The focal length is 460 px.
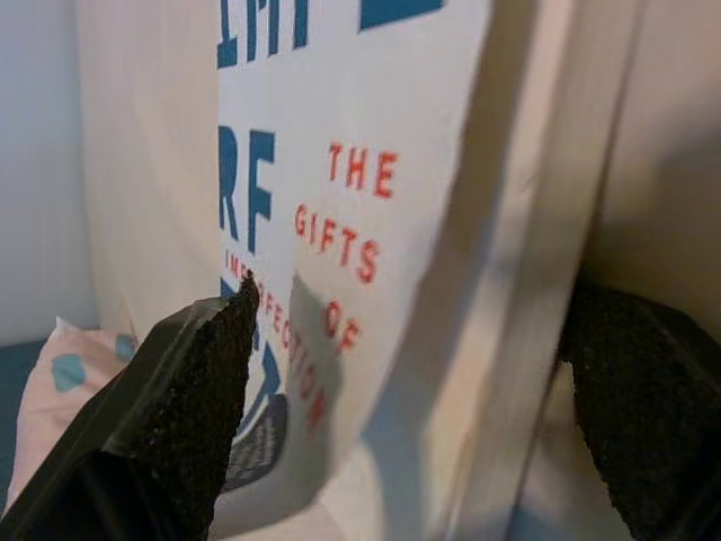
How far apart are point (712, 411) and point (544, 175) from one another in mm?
40

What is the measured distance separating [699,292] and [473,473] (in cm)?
5.3

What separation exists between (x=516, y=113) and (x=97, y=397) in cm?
7.6

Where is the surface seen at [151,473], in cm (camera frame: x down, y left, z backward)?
(2.7, 2.7, -5.9)

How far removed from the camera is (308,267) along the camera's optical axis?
112 millimetres

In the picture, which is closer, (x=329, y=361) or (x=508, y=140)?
(x=508, y=140)

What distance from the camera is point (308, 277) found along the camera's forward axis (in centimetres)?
11.1

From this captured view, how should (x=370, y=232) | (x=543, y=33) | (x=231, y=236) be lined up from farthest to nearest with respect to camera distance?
(x=231, y=236) > (x=370, y=232) > (x=543, y=33)

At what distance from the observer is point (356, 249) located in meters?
0.091

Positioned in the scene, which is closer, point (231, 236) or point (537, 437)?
point (537, 437)

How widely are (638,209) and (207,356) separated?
7.8 cm

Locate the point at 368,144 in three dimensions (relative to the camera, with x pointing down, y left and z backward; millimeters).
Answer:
(-23, -2, -86)

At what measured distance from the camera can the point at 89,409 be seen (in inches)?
2.47

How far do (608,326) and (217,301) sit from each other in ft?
0.232

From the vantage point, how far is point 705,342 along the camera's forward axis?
0.066m

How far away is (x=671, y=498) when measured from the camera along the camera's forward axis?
6.4cm

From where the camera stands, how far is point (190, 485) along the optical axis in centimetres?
6.7

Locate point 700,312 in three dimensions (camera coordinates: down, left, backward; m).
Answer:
(0.008, -0.058, -0.077)

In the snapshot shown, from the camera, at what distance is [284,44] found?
0.423 feet

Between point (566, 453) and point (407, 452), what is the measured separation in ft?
0.110

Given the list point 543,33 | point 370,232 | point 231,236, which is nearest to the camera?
point 543,33

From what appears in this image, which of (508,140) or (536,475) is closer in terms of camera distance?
(508,140)

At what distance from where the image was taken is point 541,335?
8.6 cm
